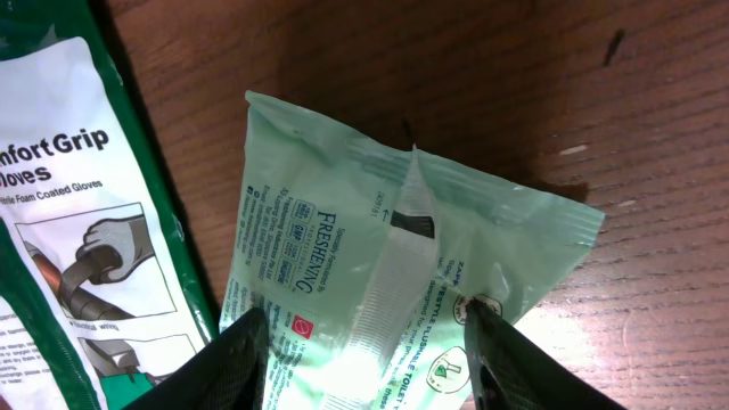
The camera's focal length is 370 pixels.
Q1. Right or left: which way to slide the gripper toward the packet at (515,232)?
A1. The packet at (515,232)? right.

